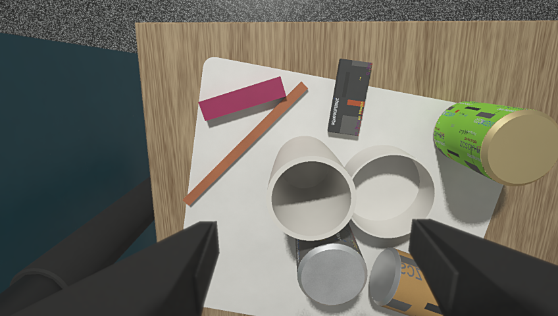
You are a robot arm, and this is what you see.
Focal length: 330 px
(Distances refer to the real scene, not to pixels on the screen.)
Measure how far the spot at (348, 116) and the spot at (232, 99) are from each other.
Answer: 14.2 cm.
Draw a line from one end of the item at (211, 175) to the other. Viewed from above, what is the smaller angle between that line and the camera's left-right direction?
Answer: 45°.
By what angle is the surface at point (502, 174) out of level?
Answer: 0°.
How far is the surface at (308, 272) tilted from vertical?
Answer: 90°.
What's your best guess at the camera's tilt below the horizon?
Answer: 76°.
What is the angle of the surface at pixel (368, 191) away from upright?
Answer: 90°.
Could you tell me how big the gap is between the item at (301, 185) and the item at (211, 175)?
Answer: 2.9 cm.
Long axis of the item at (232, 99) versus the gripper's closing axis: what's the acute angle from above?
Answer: 16°.
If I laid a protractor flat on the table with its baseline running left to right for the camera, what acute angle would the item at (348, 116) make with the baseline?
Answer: 83°.
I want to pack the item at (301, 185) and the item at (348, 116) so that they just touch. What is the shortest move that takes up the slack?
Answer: 1.5 cm.
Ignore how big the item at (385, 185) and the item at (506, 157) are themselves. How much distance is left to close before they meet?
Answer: 3.1 cm.
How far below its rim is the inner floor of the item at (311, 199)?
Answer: 12.3 cm.
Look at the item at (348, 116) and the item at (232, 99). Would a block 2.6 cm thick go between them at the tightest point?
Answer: Yes.
